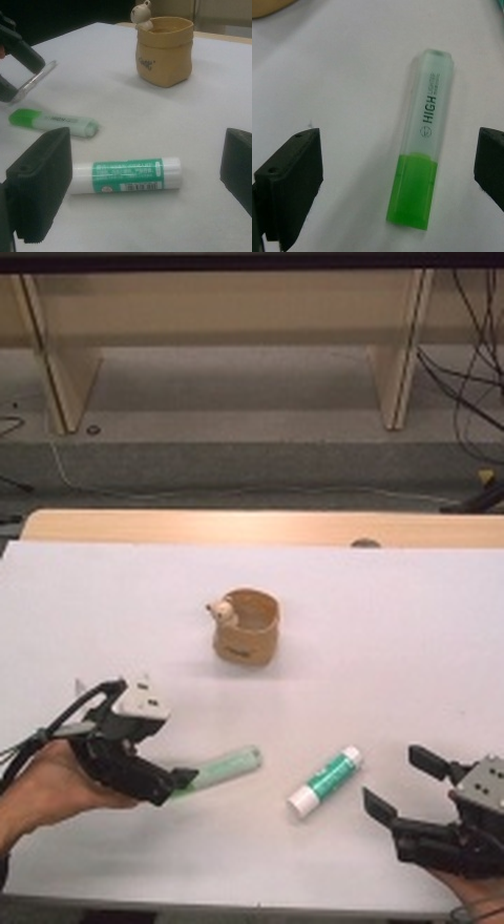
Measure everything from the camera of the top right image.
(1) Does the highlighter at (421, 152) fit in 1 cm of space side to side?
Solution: No.
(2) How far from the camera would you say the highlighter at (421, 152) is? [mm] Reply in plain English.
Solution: The highlighter at (421, 152) sits 136 mm from the camera.
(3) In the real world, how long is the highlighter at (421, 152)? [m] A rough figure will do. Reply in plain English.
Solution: Along its longest axis, the highlighter at (421, 152) measures 0.12 m.
